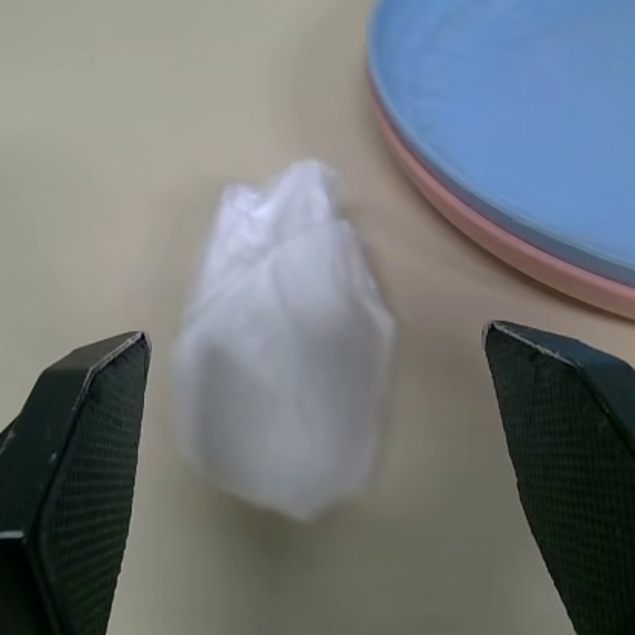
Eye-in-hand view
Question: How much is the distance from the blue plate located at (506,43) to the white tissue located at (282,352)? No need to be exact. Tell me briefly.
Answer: That's roughly 6 inches.

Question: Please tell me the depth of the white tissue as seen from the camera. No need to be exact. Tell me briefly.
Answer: Close to 5 inches.

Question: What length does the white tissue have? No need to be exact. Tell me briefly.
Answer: Estimated 3 inches.

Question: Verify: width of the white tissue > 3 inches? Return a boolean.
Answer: false

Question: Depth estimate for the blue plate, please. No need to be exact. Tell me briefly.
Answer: It's 8 inches away.

